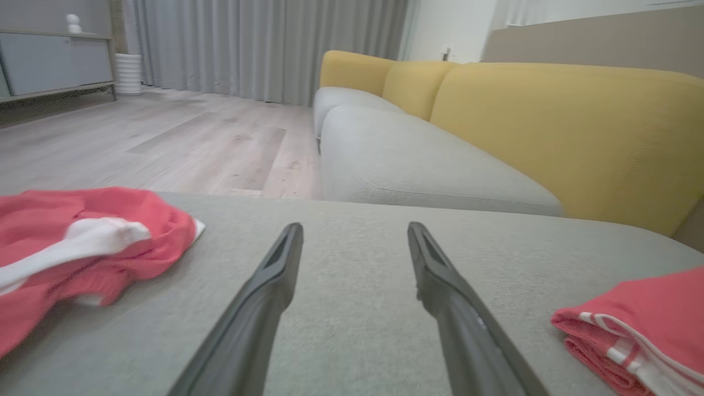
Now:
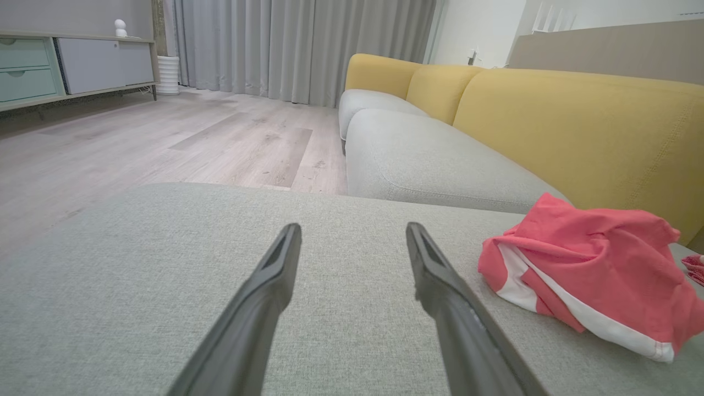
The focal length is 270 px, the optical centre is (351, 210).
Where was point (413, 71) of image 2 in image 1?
[388, 68]
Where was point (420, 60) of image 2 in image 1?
[395, 57]
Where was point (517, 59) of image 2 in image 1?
[491, 53]
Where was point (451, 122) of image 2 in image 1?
[428, 118]
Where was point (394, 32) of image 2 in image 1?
[368, 29]
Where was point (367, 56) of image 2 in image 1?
[341, 53]
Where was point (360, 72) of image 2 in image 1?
[334, 70]
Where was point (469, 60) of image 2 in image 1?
[444, 56]
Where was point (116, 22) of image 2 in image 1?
[69, 17]
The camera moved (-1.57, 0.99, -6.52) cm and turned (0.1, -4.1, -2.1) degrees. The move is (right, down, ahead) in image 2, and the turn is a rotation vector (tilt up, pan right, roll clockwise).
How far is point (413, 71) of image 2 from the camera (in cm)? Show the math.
Same point in image 1: (388, 68)
Lens distortion: small
With the camera's turn undone = (388, 68) rotated by (-0.1, 4.1, 2.1) degrees = (413, 69)
Disparity in y = 69 - 71 = -2 px, too small to triangulate
Estimated depth ~ 252.9 cm
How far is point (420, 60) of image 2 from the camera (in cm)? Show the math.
Same point in image 1: (395, 57)
Lens distortion: small
With the camera's turn undone = (395, 57) rotated by (-0.1, 4.1, 2.1) degrees = (421, 57)
Disparity in y = 57 - 60 = -3 px, too small to triangulate
Estimated depth ~ 334.5 cm
